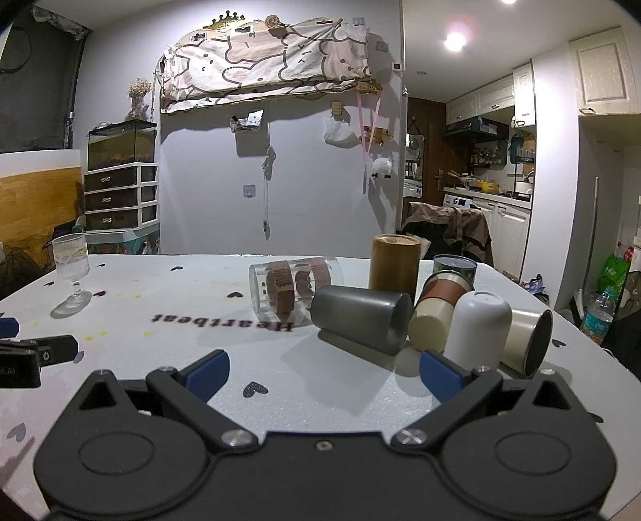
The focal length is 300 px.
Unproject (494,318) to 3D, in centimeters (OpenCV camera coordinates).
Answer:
(14.7, 3.5, 23.1)

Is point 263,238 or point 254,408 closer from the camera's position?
point 254,408

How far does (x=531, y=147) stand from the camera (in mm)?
1864

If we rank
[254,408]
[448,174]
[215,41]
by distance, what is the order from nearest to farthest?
[254,408] → [215,41] → [448,174]

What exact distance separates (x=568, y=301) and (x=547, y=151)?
931 mm

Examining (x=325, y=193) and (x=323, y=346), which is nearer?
(x=323, y=346)

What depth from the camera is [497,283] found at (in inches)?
22.87

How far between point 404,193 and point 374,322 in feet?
10.594

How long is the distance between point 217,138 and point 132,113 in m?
0.456

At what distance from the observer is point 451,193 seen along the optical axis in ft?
9.548

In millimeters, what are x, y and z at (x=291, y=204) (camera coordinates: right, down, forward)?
(-154, -316, 1255)

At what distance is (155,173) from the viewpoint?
45.76 inches

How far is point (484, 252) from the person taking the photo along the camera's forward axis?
1.238 meters

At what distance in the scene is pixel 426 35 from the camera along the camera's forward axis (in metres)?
1.396

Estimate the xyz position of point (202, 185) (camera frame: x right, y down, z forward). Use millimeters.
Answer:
(-562, -416, 1214)

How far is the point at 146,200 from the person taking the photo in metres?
1.112

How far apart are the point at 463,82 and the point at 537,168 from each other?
3.968 ft

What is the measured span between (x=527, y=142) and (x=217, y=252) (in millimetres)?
2609

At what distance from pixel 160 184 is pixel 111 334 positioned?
111.9 centimetres

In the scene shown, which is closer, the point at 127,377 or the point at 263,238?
the point at 127,377

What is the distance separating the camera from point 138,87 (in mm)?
926

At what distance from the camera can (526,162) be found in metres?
1.771

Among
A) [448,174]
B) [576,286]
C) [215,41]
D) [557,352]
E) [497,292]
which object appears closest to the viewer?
[557,352]
